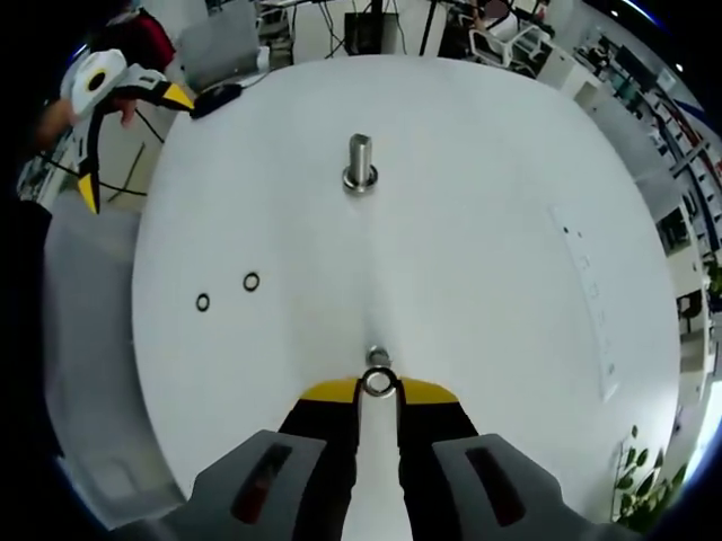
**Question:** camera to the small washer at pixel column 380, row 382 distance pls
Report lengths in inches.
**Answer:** 4.8 in

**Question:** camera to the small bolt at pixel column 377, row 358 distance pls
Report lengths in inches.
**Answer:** 7.5 in

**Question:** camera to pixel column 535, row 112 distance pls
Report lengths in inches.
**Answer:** 13.1 in

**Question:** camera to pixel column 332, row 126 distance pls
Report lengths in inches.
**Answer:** 10.6 in

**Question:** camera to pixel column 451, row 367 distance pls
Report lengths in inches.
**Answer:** 7.6 in

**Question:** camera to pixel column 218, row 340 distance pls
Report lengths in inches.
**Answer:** 7.5 in

